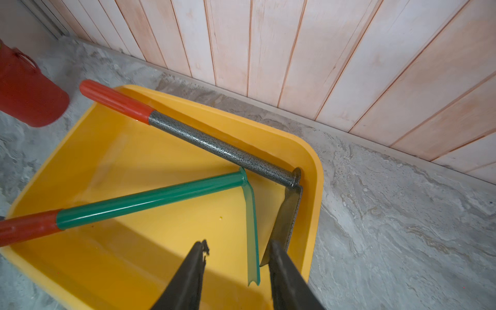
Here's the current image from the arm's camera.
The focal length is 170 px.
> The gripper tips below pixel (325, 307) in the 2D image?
No.
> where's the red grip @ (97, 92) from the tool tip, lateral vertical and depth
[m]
0.186m left, 0.053m up, 0.172m forward.
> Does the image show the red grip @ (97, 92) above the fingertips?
Yes.
